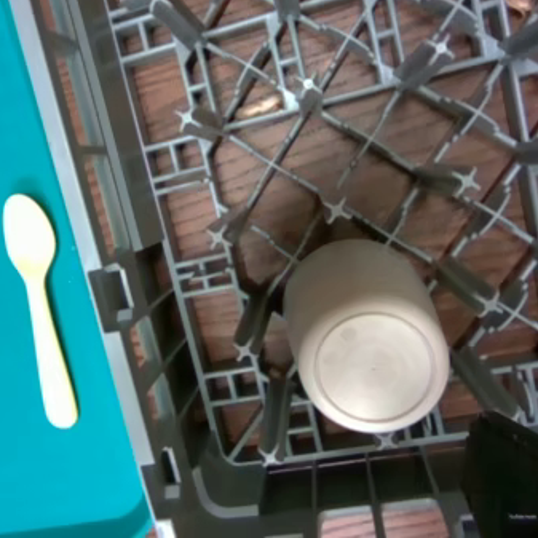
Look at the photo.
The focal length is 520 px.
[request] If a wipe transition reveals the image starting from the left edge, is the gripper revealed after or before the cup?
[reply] before
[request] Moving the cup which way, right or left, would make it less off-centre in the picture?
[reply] left
